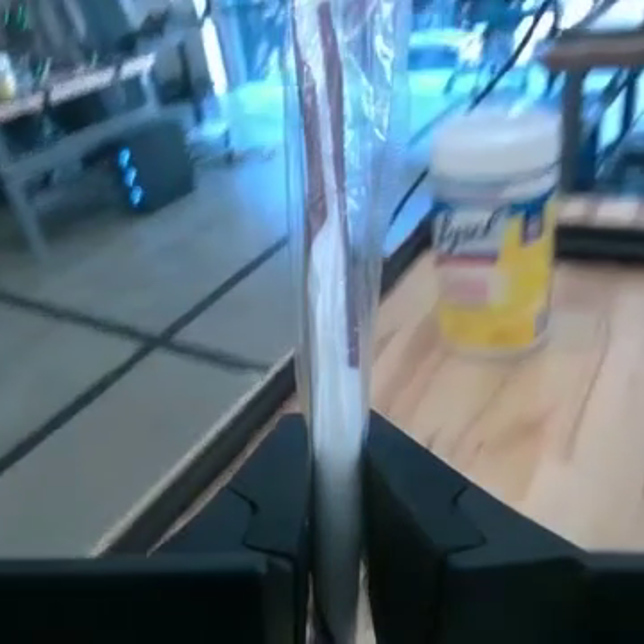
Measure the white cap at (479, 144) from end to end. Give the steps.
Actual span: about 9.8 cm
Opposite edges: (433, 144), (559, 144)
Span in pixels = 559 - 433 = 126 px
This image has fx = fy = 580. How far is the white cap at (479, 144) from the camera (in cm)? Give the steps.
Distance = focal length * actual span / span in pixels = 580 * 9.8 / 126 = 45.1 cm
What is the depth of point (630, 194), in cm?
221.8
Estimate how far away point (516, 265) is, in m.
0.502
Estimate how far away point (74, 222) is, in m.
3.868
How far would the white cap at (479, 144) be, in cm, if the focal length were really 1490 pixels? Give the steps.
Distance = focal length * actual span / span in pixels = 1490 * 9.8 / 126 = 115.9 cm
